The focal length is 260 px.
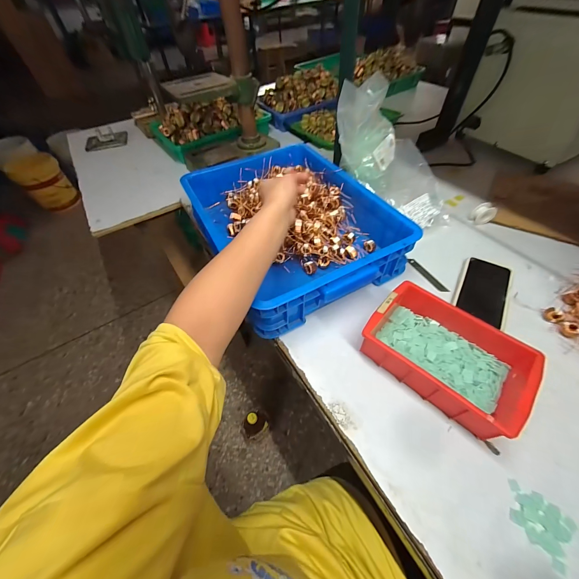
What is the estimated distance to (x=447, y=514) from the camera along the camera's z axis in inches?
11.40

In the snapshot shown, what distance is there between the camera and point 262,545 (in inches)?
12.89

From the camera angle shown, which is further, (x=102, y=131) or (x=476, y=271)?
(x=102, y=131)

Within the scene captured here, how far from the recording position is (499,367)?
0.373m

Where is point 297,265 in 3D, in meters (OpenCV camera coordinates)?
(0.016, -0.047, 0.511)

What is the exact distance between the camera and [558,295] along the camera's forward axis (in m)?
0.454

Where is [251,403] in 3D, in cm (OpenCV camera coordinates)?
(-15.6, 46.2, 104.1)

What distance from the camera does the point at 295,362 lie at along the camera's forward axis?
40.5 cm

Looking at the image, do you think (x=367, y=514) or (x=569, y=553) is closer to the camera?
(x=569, y=553)

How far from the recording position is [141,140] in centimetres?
94.9

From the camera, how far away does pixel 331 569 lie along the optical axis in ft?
1.027

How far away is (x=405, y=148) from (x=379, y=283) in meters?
0.352

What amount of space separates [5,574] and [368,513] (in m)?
0.429

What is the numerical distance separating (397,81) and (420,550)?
1.445 metres

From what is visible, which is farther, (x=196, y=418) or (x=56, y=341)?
(x=56, y=341)

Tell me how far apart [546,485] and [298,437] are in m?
0.789

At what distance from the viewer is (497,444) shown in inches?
12.83

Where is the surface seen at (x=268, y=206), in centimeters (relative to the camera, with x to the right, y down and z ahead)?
(-2.8, -11.4, 35.1)

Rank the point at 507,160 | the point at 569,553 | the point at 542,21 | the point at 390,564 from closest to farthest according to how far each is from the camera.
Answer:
the point at 569,553
the point at 390,564
the point at 542,21
the point at 507,160

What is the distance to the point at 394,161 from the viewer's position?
60.9 cm

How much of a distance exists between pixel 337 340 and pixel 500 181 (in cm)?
66.0

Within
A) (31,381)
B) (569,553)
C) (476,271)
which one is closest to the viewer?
(569,553)

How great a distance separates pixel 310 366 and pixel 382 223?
1.033 ft
